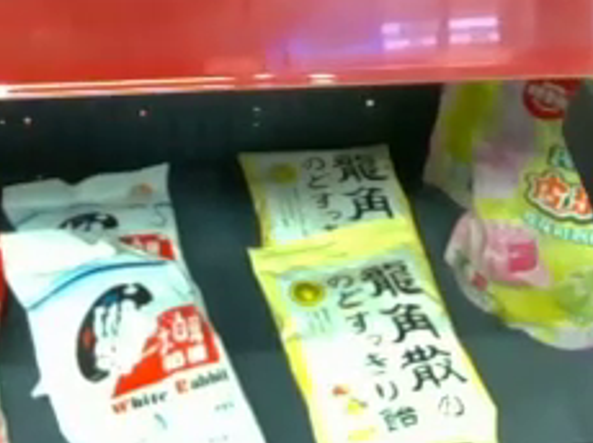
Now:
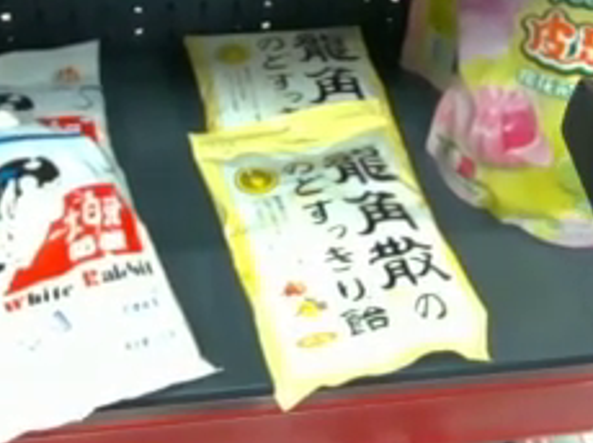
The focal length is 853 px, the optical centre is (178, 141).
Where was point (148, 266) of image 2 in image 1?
[224, 373]
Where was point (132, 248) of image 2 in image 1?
[212, 359]
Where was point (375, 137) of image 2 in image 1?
[402, 253]
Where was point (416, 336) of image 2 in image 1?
[440, 431]
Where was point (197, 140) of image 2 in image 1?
[254, 254]
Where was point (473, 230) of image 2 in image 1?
[485, 334]
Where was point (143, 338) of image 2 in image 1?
[223, 434]
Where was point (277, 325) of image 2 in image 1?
[327, 421]
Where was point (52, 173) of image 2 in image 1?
[147, 298]
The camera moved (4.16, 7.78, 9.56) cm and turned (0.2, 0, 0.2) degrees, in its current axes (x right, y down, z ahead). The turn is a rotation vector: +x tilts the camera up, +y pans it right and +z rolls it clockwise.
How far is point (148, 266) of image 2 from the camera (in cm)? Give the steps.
Same point in image 1: (224, 373)
Lens distortion: small
Without the rotation = (224, 373) rotated by (-0.2, 0, -0.2) degrees = (225, 376)
Parallax in y = 376 - 266 = 110 px
Pixels from centre = 376 - 141 = 235 px
Depth = (focal length · move down - pixels from centre · move ahead) / parallax = (853 · 7.78 - 235 · 9.56) / 110 = (6636.34 - 2246.6) / 110 = 4389.74 / 110 = 39.9 cm
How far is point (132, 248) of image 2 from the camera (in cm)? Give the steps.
Same point in image 1: (212, 359)
Lens distortion: small
Without the rotation = (212, 359) rotated by (-0.2, 0, -0.2) degrees = (213, 362)
Parallax in y = 362 - 248 = 114 px
Pixels from centre = 362 - 141 = 221 px
Depth = (focal length · move down - pixels from centre · move ahead) / parallax = (853 · 7.78 - 221 · 9.56) / 114 = (6636.34 - 2112.76) / 114 = 4523.58 / 114 = 39.7 cm
